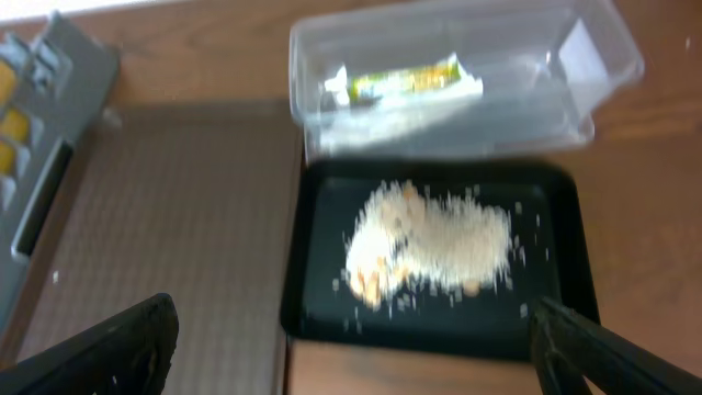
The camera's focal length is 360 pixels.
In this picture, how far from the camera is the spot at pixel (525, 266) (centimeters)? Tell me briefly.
Looking through the camera, the spot at pixel (525, 266) is about 35 cm away.
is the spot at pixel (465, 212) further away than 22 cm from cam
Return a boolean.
true
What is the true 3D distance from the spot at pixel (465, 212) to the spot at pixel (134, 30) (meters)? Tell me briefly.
Straight-line distance, the spot at pixel (465, 212) to the spot at pixel (134, 30): 0.58 m.
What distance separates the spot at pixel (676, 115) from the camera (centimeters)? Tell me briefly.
The spot at pixel (676, 115) has a depth from the camera of 40 cm.
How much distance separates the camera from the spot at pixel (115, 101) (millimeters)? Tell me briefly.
The spot at pixel (115, 101) lies at roughly 504 mm from the camera.
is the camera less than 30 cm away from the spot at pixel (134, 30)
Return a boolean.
false
